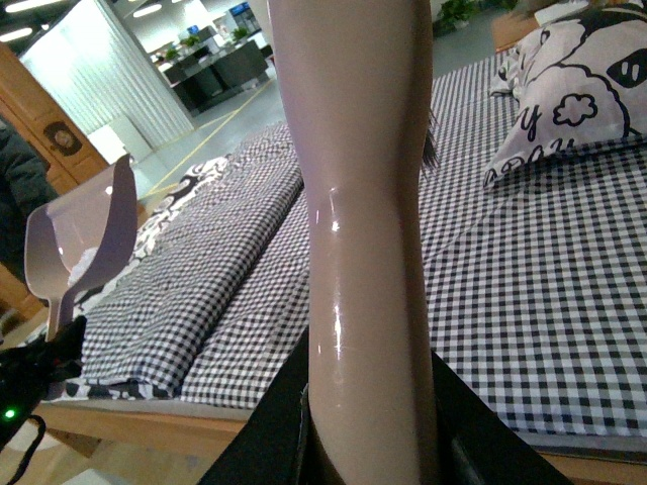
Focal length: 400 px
Which is nearer to us in this shot, pixel (255,214) or the point at (571,91)? Return JSON. Answer: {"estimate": "point at (571,91)"}
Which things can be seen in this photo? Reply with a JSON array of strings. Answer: ["glossy beige object", "bed", "checkered bedding", "patterned pillow", "pale scoop-shaped object", "dark device with a green light", "ceiling lights", "green plants"]
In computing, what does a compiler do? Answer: A compiler translates source code written by a programmer into another form, usually machine code, that a computer can run.
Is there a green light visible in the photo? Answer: Yes, a small green light is glowing on the dark device at the left.
Quick one: depth of pixel (129,310), in meters? Return JSON. Answer: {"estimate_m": 1.119}
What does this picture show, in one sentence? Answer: A glossy beige object held close to the camera stands in front of a bed with checkered bedding, with a large indoor space behind it.
Given 0.03 meters, is the point at (364,254) nearer the camera than that? Return JSON. Answer: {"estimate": false}
